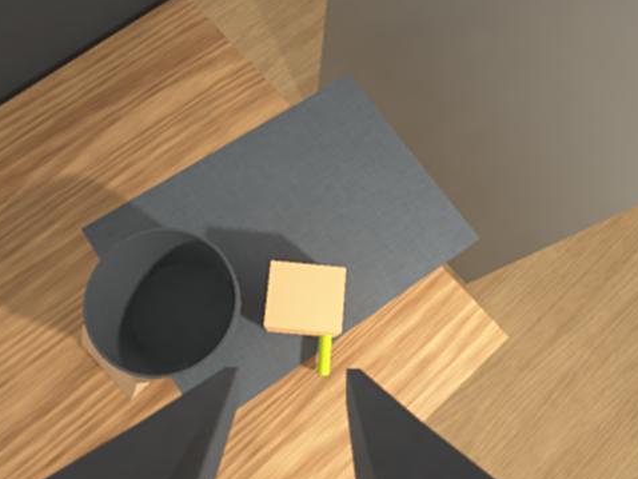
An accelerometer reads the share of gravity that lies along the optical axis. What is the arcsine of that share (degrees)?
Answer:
72 degrees
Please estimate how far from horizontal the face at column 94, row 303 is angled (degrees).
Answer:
87 degrees
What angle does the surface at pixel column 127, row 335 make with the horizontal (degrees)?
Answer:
77 degrees
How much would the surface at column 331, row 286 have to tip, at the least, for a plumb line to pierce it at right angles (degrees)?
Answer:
0 degrees
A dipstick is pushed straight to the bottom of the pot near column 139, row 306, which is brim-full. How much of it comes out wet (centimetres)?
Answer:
8.9cm
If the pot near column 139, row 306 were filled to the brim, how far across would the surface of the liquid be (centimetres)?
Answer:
14.8cm
